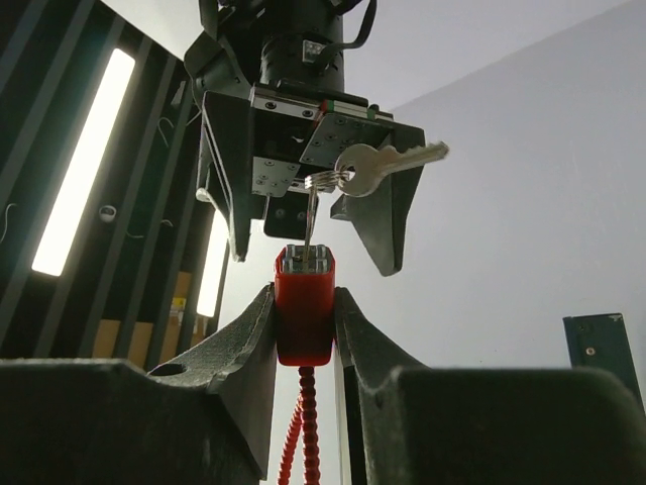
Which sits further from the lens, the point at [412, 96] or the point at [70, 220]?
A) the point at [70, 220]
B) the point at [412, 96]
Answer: A
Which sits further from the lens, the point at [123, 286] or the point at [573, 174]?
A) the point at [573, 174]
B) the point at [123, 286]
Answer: B
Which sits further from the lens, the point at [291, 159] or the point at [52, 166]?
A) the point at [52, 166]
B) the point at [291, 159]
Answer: A
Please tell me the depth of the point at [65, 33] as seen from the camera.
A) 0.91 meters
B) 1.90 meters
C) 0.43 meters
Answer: B
